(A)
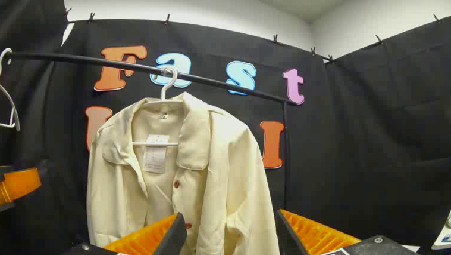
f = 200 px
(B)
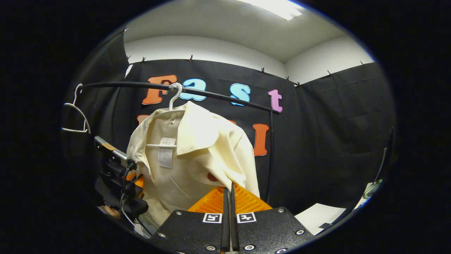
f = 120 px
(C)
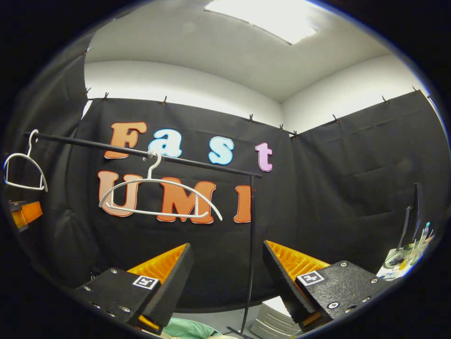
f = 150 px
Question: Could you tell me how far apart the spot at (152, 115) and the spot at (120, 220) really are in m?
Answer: 0.91

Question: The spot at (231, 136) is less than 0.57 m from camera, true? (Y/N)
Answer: N

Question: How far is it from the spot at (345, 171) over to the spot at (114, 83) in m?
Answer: 2.67

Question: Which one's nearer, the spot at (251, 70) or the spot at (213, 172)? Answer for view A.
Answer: spot at (213, 172)

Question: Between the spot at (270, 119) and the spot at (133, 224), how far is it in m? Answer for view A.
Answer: 1.05

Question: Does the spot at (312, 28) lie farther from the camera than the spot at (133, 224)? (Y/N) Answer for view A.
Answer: Y

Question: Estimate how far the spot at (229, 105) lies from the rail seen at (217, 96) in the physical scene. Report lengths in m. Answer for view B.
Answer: 0.62

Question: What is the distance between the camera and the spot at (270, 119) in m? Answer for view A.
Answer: 1.23

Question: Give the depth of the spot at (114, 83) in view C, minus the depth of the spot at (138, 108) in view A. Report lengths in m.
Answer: 0.70

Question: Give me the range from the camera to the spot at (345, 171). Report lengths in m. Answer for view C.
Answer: 1.03

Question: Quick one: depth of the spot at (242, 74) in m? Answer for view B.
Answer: 1.06

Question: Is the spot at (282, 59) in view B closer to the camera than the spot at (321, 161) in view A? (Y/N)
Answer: N

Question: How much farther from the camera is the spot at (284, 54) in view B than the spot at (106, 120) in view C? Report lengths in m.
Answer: 1.10

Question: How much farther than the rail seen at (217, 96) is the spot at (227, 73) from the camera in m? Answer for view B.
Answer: 0.63

